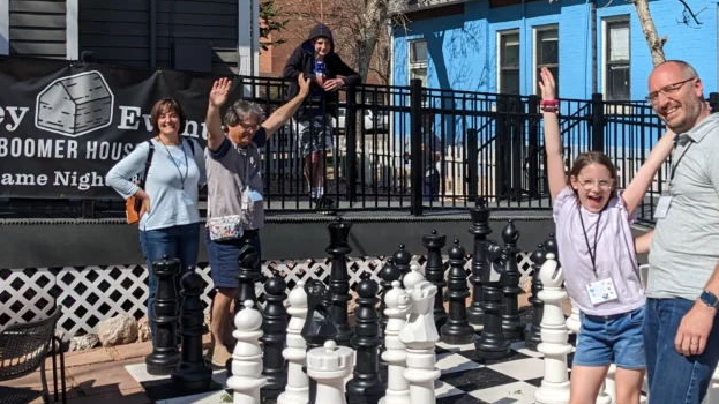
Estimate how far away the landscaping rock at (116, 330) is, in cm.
751.2
